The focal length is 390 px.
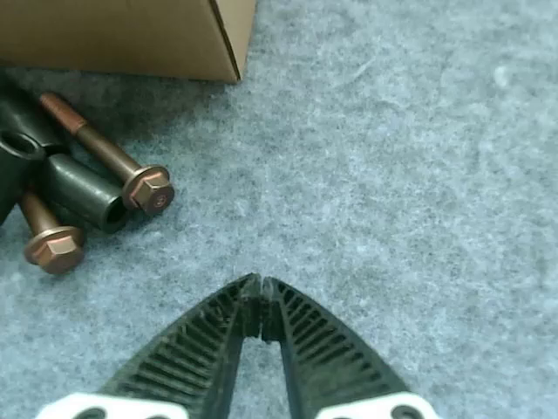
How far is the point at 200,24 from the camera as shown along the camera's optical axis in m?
0.129

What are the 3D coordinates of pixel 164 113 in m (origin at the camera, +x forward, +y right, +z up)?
(0.165, -0.052, 0.040)

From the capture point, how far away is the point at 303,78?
16.4 cm

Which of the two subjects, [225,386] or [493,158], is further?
[493,158]

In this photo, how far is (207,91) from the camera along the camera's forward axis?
16.6 centimetres

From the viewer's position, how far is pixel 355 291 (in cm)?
14.1

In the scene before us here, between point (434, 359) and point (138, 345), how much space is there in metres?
0.105

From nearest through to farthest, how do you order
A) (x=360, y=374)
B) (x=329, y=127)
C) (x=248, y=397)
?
(x=360, y=374), (x=248, y=397), (x=329, y=127)

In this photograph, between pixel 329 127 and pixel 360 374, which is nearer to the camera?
pixel 360 374

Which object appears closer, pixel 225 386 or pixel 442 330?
pixel 225 386

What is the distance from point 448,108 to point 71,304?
16.4 cm

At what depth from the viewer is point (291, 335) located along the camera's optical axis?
0.327 feet

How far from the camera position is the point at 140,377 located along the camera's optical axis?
82mm

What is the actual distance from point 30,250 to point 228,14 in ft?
0.354

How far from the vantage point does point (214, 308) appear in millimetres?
109

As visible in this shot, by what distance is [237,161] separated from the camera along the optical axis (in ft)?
0.516

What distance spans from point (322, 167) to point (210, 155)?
0.149 feet

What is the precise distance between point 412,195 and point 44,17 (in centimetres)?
14.5

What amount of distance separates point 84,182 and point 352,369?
4.60 inches

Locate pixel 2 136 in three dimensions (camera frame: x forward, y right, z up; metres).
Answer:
(0.136, -0.100, 0.025)

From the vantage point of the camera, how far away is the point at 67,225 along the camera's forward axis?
0.157 metres

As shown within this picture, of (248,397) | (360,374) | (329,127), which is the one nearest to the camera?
(360,374)

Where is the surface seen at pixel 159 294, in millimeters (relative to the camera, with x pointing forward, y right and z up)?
(147, -48, -32)
